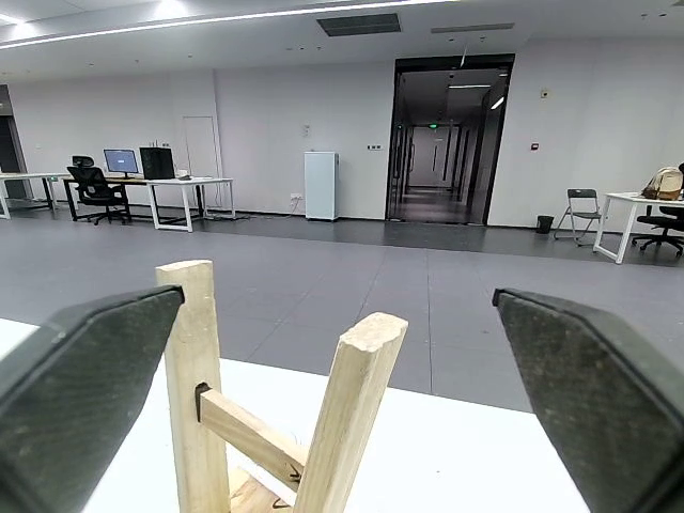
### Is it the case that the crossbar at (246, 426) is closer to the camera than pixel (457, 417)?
yep

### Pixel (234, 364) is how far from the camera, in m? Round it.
That's 0.51 meters.

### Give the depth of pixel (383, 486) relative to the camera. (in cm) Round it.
Estimated at 32 centimeters.

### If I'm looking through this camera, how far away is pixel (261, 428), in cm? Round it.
Looks like 18 centimeters.

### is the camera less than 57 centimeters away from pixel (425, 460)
yep

